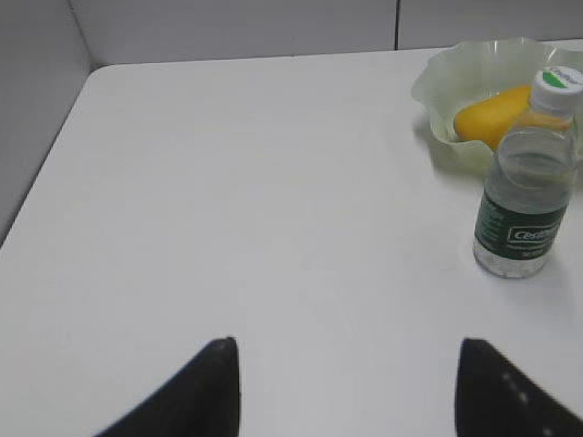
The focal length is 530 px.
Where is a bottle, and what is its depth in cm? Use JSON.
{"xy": [531, 179], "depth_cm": 36.7}
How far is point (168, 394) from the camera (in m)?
0.09
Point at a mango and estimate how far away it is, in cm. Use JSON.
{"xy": [484, 122], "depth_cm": 51.8}
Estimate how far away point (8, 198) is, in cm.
50.6
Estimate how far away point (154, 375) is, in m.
0.39
